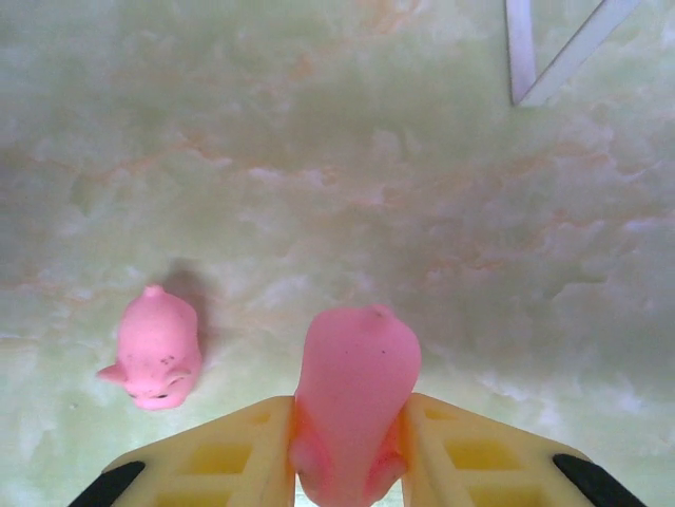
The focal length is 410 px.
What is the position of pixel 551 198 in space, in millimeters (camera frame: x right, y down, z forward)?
(99, -26, 192)

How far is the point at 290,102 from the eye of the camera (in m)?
0.198

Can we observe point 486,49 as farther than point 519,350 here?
Yes

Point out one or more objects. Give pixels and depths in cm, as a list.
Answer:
- loose pig (159, 350): 15.6 cm

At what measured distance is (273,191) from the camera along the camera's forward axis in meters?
0.191

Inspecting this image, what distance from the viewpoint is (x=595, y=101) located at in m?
0.200

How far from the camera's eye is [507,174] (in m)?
0.194

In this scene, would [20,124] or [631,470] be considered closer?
[631,470]

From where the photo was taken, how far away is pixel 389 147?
19.5 centimetres

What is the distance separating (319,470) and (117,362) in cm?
11.2

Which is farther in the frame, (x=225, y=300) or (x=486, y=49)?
(x=486, y=49)

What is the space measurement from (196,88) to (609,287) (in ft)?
0.709

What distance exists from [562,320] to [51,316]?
22.9cm

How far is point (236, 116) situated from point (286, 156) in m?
0.032

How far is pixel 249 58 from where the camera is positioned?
0.201 m

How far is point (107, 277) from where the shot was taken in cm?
18.4

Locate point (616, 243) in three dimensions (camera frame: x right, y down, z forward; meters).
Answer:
(0.129, -0.005, 0.190)

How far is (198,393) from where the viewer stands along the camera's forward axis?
177 millimetres
